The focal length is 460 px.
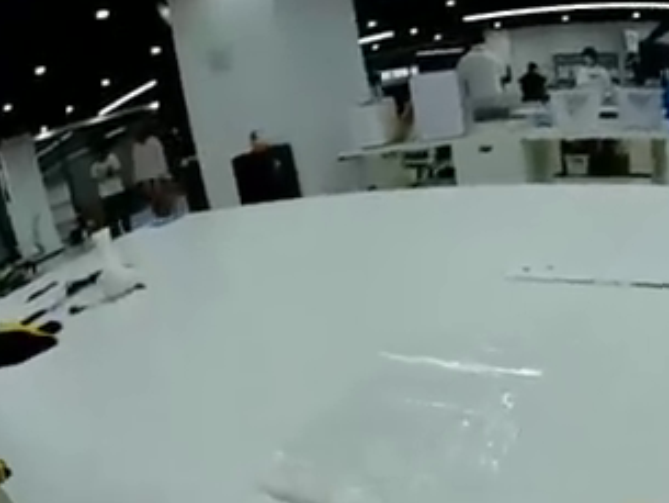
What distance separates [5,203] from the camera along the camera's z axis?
188.00 inches

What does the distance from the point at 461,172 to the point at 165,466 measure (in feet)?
7.62

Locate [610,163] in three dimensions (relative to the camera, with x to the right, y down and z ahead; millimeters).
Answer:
(2887, -1009, 4231)

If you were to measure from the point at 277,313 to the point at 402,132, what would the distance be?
2337 millimetres

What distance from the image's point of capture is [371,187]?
3224 millimetres

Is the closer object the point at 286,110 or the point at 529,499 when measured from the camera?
the point at 529,499

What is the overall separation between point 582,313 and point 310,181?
98.32 inches

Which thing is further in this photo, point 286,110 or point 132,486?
point 286,110

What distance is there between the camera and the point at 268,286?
77.7cm

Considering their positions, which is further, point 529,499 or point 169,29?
point 169,29

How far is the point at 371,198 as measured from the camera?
1312 mm

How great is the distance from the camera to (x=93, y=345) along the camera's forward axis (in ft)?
2.27

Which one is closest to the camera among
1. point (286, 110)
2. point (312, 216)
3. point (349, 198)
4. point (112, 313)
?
point (112, 313)

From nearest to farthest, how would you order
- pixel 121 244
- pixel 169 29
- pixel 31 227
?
pixel 121 244 → pixel 169 29 → pixel 31 227

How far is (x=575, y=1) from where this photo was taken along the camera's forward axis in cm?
499.3

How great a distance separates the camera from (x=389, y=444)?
1.131ft

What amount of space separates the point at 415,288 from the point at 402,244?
0.21m

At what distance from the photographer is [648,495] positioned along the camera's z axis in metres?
0.22

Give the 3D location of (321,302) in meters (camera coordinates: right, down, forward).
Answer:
(-0.019, 0.072, 0.662)

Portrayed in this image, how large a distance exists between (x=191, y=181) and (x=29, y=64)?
2507mm

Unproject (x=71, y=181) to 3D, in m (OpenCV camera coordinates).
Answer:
(-3.532, -1.012, 5.452)

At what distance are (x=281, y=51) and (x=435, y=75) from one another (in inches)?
37.09

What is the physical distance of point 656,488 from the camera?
0.22 m
